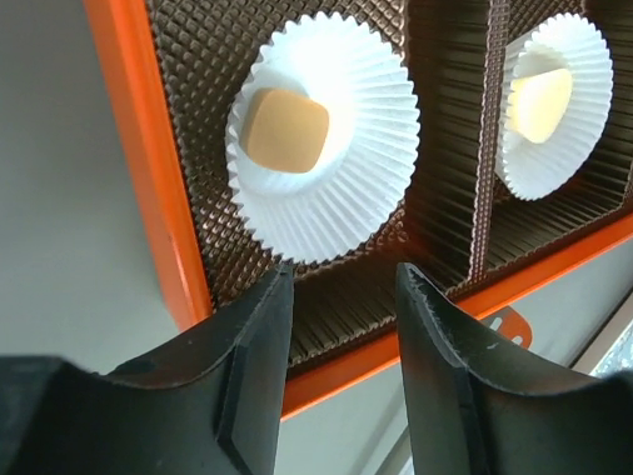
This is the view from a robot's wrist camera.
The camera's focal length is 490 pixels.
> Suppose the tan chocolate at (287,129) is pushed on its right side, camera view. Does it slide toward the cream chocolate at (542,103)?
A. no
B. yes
A. no
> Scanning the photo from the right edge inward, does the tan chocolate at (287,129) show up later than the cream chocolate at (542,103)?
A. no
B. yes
B. yes
